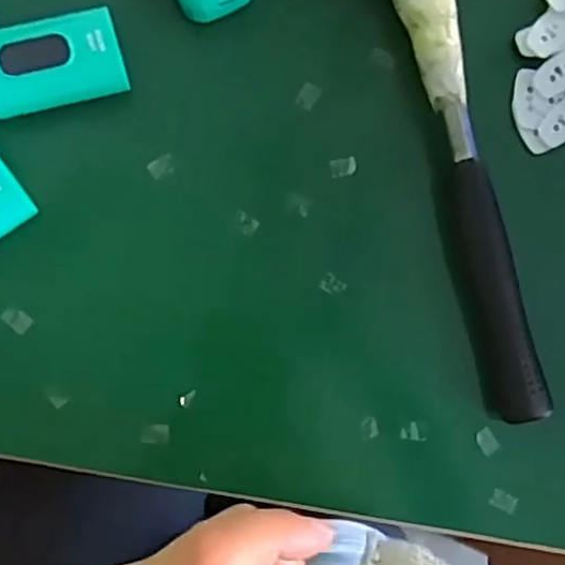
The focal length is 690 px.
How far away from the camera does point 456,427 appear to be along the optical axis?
12.99 inches

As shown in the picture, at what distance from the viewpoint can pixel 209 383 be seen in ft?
1.05

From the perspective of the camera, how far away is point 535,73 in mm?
349

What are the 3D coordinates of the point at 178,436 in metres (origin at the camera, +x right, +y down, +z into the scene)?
(-0.048, 0.072, 0.316)

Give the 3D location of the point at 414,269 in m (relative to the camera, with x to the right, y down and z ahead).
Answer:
(0.065, -0.006, 0.335)

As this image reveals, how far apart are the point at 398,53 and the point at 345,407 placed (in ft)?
0.57

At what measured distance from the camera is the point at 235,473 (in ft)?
1.03

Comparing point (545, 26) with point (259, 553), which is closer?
point (259, 553)

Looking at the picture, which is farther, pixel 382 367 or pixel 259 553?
pixel 382 367

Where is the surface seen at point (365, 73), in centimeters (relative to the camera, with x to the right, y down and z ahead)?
(4.1, -10.1, 34.1)

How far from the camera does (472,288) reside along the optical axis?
332 millimetres

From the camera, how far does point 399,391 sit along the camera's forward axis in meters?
0.33

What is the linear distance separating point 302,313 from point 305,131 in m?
0.09

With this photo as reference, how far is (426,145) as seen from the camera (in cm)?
33.6

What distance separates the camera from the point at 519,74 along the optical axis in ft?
1.15

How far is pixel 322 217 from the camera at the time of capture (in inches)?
13.13

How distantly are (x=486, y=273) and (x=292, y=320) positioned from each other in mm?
95

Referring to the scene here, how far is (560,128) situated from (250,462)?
227 millimetres

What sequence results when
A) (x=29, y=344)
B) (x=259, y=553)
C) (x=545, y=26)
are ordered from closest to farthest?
(x=259, y=553) → (x=29, y=344) → (x=545, y=26)

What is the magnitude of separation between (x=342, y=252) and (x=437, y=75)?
9.4 centimetres

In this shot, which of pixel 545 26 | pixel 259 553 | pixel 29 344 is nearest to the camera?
pixel 259 553

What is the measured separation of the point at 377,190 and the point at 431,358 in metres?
0.09
